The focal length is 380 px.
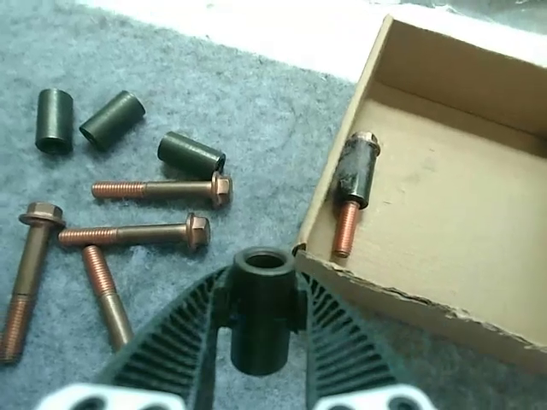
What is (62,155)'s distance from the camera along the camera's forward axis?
0.220 metres

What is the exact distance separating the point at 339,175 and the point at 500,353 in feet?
0.366

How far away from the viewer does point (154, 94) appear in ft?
0.799

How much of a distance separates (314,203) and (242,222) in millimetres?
61

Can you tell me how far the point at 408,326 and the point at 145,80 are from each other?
0.214 meters

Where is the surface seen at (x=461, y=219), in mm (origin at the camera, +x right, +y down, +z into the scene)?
(102, 8, 221)

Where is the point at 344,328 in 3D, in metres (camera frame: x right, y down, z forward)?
(0.015, 0.030, 0.095)

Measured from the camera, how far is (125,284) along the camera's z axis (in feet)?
0.631

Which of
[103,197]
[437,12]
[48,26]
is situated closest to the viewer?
[103,197]

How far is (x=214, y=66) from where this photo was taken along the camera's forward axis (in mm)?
258

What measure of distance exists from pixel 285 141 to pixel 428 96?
0.333 feet

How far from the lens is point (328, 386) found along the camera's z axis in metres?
0.079

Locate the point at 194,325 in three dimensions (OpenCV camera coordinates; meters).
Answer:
(-0.022, 0.030, 0.096)

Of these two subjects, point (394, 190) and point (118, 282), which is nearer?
point (118, 282)

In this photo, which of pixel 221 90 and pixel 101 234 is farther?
pixel 221 90

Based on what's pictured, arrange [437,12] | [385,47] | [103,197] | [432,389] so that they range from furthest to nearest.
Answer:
[437,12] > [385,47] > [103,197] > [432,389]

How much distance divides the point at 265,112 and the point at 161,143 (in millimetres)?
69

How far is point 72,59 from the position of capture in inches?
9.86

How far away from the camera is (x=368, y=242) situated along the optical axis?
21.1 centimetres

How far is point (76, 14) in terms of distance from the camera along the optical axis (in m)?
0.268

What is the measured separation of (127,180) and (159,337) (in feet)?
0.485

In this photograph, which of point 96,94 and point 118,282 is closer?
point 118,282

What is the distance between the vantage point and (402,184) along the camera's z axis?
0.228 m
